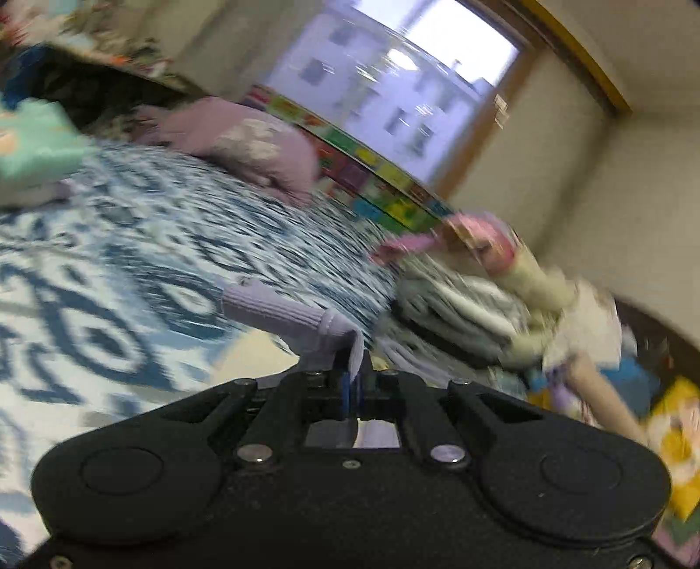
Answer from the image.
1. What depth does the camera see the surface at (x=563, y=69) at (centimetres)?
Approximately 148.7 centimetres
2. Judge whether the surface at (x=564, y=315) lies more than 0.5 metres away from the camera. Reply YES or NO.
YES
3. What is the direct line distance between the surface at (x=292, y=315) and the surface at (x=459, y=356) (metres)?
Approximately 0.494 metres
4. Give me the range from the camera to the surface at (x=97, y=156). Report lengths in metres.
Approximately 0.533 metres
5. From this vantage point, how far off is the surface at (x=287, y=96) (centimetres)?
Approximately 154.4 centimetres
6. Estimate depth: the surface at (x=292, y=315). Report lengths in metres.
Approximately 0.123 metres
